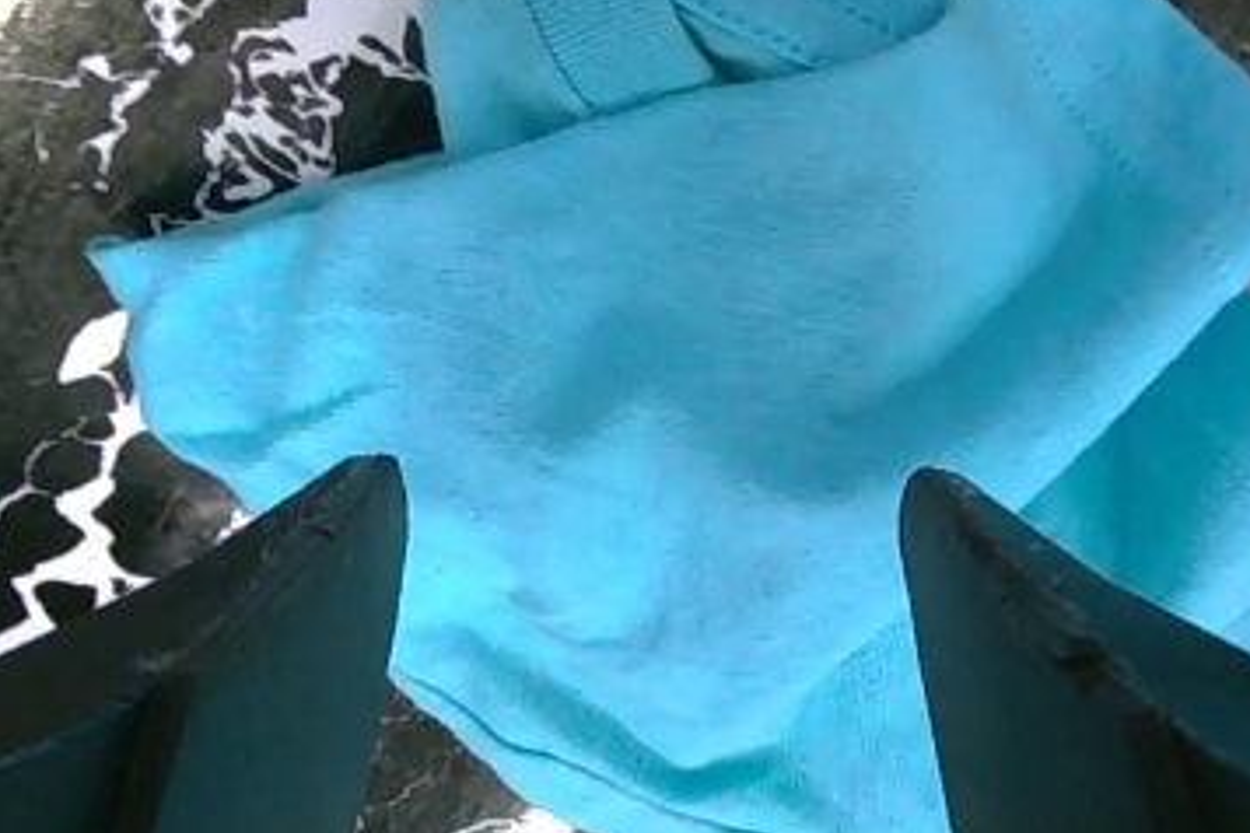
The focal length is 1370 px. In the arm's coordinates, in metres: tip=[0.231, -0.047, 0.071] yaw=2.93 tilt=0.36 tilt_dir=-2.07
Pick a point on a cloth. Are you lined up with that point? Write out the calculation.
Cloth: pixel (793, 215)
Where the gripper would land: (636, 391)
Offset right in the picture ≈ 0.020 m
Offset up in the picture ≈ 0.021 m
Picture right, in the arm's axes = (cos(yaw), sin(yaw)) = (cos(2.93), sin(2.93)) = (-0.978, 0.210)
Picture up, in the arm's axes = (-sin(yaw), cos(yaw)) = (-0.210, -0.978)
Move = offset right · picture right + offset up · picture up = 0.020 · (-0.978, 0.210) + 0.021 · (-0.210, -0.978) = (-0.024, -0.016) m
New position = tip + move = (0.231, -0.047) + (-0.024, -0.016) = (0.207, -0.063) m
Length of the move = √((-0.024)² + (-0.016)²) = 0.029 m
Lined up (within 0.02 m)? 0.029 ≥ 0.02, so no
